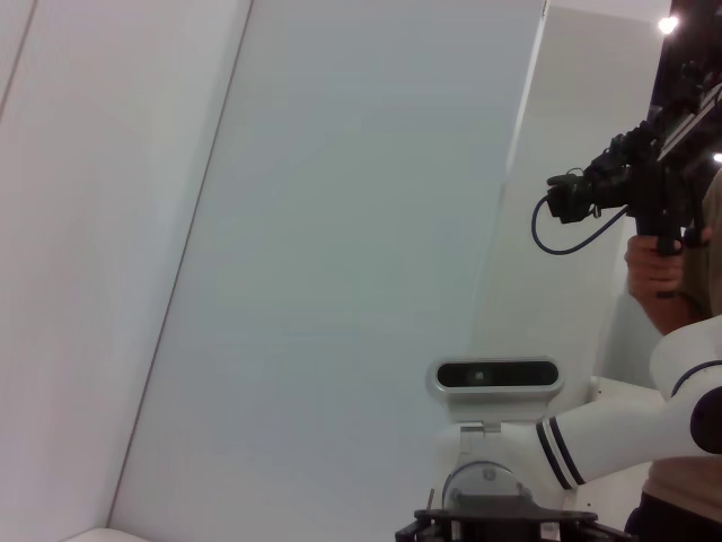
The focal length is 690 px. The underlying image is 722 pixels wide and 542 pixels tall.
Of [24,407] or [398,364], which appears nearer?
[24,407]

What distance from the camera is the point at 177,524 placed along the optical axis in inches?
34.14

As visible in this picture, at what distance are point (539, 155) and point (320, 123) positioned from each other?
1.012 meters

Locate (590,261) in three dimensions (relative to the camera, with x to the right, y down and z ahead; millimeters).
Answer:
(573, -31, 1671)

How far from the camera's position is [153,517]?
0.873 meters

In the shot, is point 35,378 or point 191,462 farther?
point 191,462

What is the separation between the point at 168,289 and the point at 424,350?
0.327 meters

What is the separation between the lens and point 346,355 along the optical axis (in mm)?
843

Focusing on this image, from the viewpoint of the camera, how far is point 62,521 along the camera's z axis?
77.9 centimetres

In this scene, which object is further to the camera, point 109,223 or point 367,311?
point 367,311

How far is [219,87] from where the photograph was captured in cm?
86.9

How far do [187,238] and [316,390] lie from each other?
252 millimetres

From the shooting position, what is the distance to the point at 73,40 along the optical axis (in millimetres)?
591

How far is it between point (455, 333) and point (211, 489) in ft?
1.185

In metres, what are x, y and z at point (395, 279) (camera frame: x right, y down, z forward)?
(0.051, 0.007, 0.836)

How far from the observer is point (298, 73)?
882 mm

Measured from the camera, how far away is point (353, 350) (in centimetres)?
84.0

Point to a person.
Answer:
[657,269]
